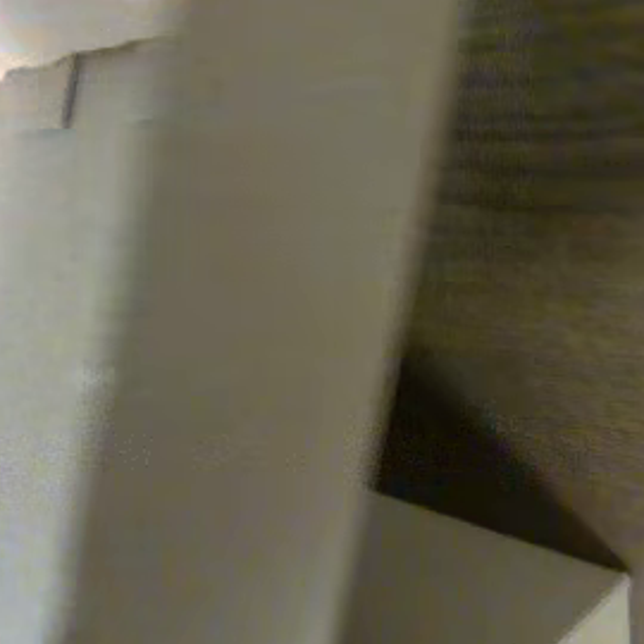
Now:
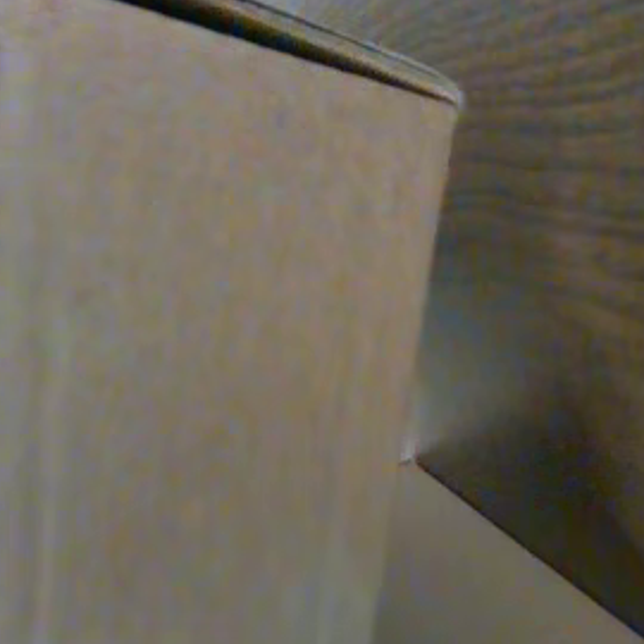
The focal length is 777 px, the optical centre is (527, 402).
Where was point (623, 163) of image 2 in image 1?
[497, 82]
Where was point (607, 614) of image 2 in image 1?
[433, 513]
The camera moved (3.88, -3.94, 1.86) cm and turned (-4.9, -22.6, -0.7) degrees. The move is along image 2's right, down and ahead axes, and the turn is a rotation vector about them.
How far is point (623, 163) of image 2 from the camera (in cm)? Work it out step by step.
Same point in image 1: (497, 82)
Lens distortion: small
Without the rotation = (497, 82) rotated by (4.9, 22.6, 0.7) degrees = (827, -23)
Parallax in x = 827 − 623 = 204 px
Pixels from centre = 827 − 527 = 300 px
Depth = (focal length × move right − pixels from centre × move ahead) ÷ parallax = (777 × 3.88 − 300 × 1.86) ÷ 204 = (3014.76 − 558) ÷ 204 = 2456.76 ÷ 204 = 12.0 cm
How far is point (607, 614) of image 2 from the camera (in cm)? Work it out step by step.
Same point in image 1: (433, 513)
Lens distortion: small
Without the rotation = (433, 513) rotated by (4.9, 22.6, 0.7) degrees = (744, 448)
Parallax in y = 448 − 614 = -166 px
Pixels from centre = 448 − 402 = 46 px
Depth = (focal length × move down − pixels from centre × move ahead) ÷ parallax = (777 × (-3.94) − 46 × 1.86) ÷ (-166) = (-3061.38 − 85.56) ÷ (-166) = -3146.94 ÷ (-166) = 19.0 cm
